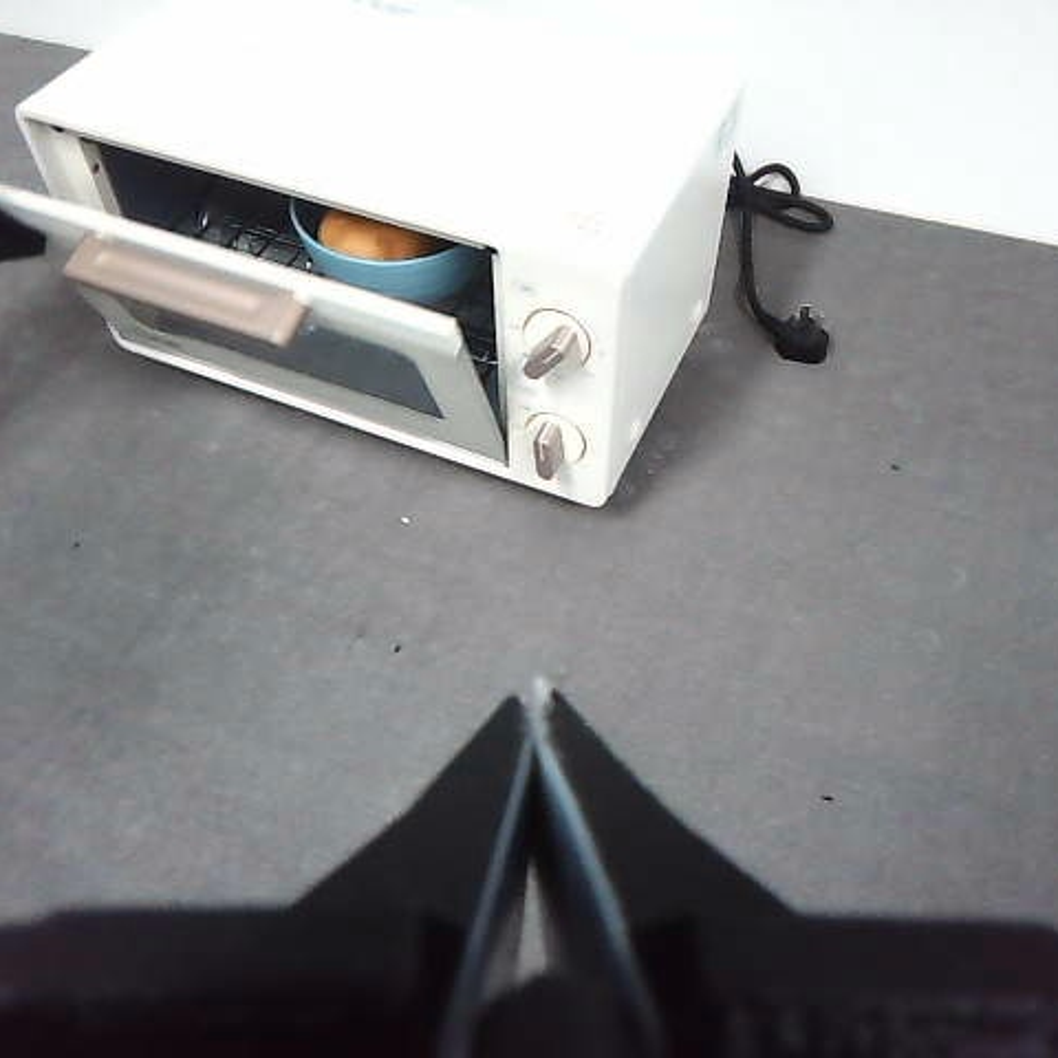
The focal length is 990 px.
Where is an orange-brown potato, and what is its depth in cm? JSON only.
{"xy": [360, 236], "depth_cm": 53.7}
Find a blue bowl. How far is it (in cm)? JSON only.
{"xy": [424, 281], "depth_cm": 53.4}
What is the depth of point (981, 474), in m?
0.65
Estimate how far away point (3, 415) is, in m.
0.67
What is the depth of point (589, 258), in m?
0.47
